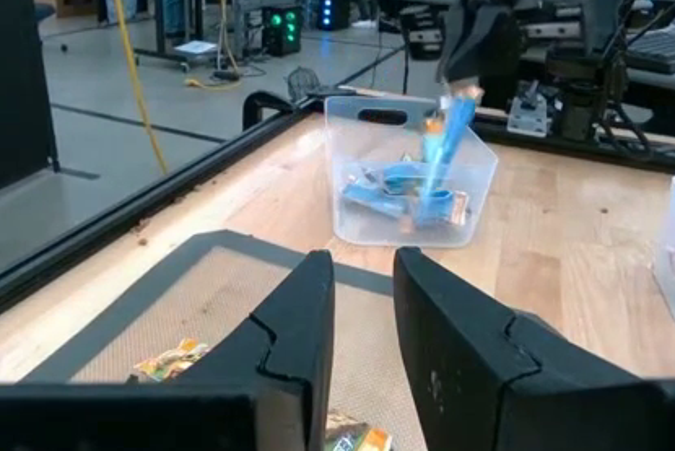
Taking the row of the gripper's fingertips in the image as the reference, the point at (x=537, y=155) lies above it.
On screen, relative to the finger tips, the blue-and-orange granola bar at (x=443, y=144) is higher.
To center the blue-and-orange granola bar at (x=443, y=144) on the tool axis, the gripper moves 4.2 inches to the right and 3.1 inches down.
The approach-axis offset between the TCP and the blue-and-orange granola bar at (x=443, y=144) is 13.8 inches.
